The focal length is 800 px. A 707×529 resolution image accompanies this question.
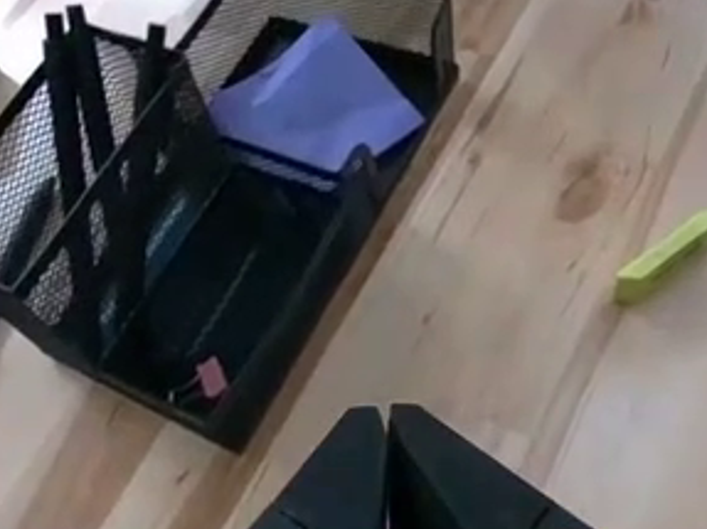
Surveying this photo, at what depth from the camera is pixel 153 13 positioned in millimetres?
445

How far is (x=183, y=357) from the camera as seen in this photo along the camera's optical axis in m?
0.329

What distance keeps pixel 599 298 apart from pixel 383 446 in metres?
0.246

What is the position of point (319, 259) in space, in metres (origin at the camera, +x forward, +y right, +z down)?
(0.305, -0.013, -0.002)

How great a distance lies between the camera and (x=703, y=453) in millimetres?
282

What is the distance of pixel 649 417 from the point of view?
292 mm

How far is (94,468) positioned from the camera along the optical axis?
0.315 meters

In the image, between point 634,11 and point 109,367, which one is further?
point 634,11

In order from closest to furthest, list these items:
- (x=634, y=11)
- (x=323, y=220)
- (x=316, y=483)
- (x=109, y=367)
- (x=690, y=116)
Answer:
(x=316, y=483) < (x=109, y=367) < (x=323, y=220) < (x=690, y=116) < (x=634, y=11)

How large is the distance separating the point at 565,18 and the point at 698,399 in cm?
19.8

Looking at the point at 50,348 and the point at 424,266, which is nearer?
the point at 50,348

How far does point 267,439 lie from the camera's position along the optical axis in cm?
31.0

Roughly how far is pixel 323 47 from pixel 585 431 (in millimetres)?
212

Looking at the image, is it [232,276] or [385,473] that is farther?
[232,276]

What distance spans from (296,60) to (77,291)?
0.555 ft

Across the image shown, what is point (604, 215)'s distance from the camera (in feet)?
1.105

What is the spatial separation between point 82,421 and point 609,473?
0.209 metres

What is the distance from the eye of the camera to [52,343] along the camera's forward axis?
0.295 meters

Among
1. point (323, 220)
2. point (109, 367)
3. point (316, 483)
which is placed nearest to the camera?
point (316, 483)

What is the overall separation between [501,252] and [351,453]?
0.845 ft

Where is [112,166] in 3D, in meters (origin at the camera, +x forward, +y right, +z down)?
(0.268, -0.081, -0.033)

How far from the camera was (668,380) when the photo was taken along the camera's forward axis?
29.8 centimetres

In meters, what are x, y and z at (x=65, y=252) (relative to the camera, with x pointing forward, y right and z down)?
(0.260, -0.095, -0.004)
